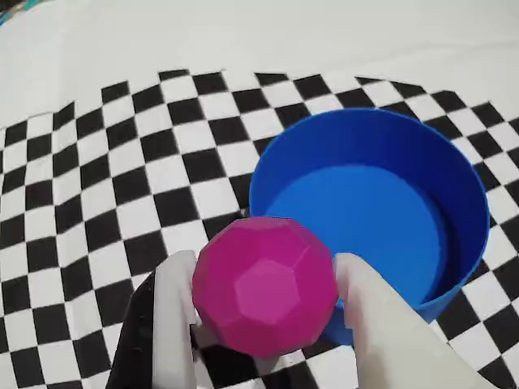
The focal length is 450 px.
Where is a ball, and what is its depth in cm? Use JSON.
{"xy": [264, 284], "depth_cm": 10.0}
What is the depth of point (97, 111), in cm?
25.2
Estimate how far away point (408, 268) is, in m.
0.197
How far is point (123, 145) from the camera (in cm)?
23.3
